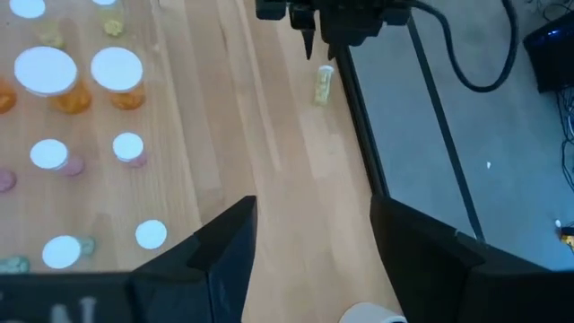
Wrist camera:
which way from the small white-capped bottle located at (50, 156) are the jaws in the image, right or left?
a) left b) right
b

which way do i move the gripper sideways to get away from the pink bottle located at (130, 153)?
a) left b) right
b

If we drive the gripper forward 300 millimeters, do the fingertips stop short of the point where they'd be even with the pink bottle located at (130, 153)?
a) No b) Yes
a

With a forward move of 60 millimeters, do the fingertips end up short of where they'd be level with the small white-capped bottle located at (50, 156)?
a) Yes b) No
a

